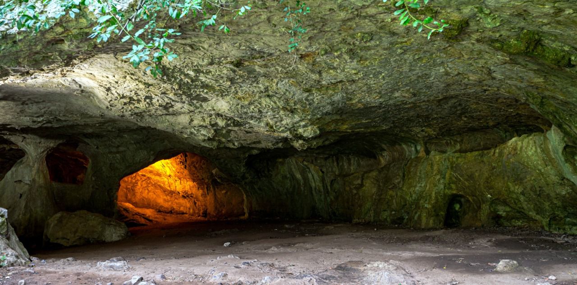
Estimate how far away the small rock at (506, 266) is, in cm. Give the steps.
Edges: (495, 265), (518, 265)
Physical size ~ 25.9 cm
Size in the image = 518 - 495 = 23 px
Focal length ~ 450 px
Distance = focal length * physical size / size in the image = 450 * 25.9 / 23 = 506.7 cm
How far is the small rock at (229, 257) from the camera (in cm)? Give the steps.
Edges: (216, 258), (240, 257)
Physical size ~ 34.2 cm
Size in the image = sqrt((240 - 216)**2 + (258 - 257)**2) = 24 px
Distance = focal length * physical size / size in the image = 450 * 34.2 / 24 = 641.3 cm
